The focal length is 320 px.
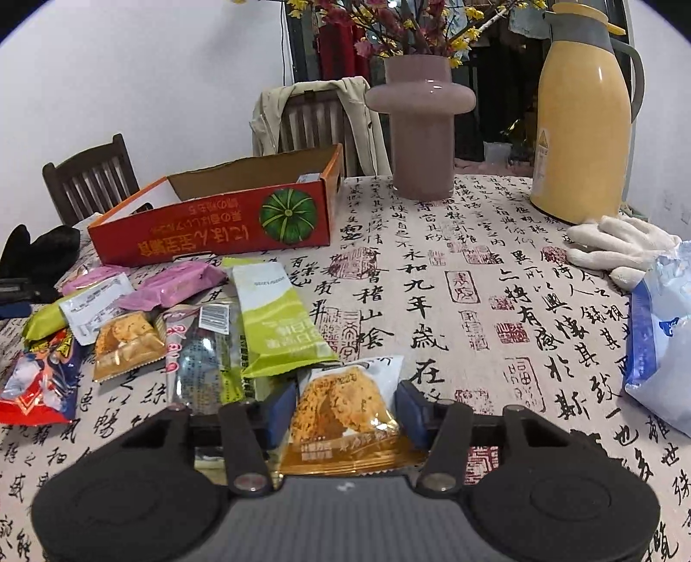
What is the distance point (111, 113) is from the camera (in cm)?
81.3

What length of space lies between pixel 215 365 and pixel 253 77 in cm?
183.7

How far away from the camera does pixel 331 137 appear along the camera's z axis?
1.120 m

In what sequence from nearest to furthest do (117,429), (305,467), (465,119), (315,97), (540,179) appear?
(305,467) → (117,429) → (540,179) → (315,97) → (465,119)

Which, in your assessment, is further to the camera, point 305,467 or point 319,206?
point 319,206

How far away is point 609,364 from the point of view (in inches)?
6.30

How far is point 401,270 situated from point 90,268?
0.452 meters

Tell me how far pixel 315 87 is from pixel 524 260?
3.710ft

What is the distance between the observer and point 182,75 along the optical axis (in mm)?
1240

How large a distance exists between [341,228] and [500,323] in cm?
21.0

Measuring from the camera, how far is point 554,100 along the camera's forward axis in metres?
0.270

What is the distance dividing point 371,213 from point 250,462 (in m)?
0.356

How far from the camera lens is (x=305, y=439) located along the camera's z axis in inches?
5.35

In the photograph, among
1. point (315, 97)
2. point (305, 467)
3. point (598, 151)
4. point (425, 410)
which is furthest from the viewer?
point (315, 97)

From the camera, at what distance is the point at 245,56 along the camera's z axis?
1287 mm

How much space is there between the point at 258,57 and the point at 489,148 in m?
2.625

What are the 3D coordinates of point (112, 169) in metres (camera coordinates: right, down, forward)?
(-0.870, -0.528, 0.867)

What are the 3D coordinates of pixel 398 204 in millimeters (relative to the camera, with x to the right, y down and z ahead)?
(66, -138, 392)

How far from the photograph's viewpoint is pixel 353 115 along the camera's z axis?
3.384 feet

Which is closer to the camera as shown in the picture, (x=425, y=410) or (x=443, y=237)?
(x=425, y=410)

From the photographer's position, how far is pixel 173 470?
53 millimetres

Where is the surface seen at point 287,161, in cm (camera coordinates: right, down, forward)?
(-9.4, -24.0, 46.7)

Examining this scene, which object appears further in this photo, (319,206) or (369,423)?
(319,206)
